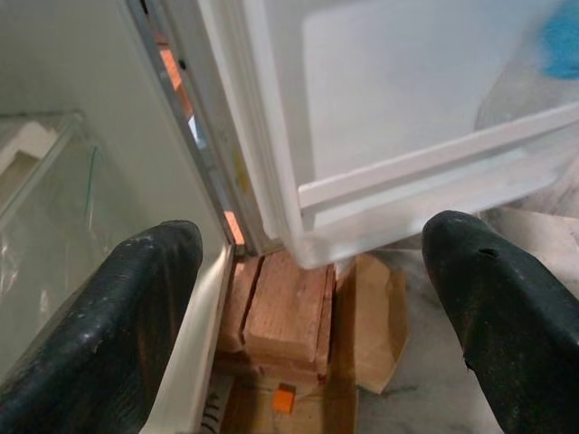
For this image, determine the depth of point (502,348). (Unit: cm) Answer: 6.9 centimeters
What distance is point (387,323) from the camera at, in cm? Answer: 63.4 centimeters
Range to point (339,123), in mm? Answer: 341 millimeters
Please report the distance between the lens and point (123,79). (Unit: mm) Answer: 300 millimeters
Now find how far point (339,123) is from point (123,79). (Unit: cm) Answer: 18.9 centimeters
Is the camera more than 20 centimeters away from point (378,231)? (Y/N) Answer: Y
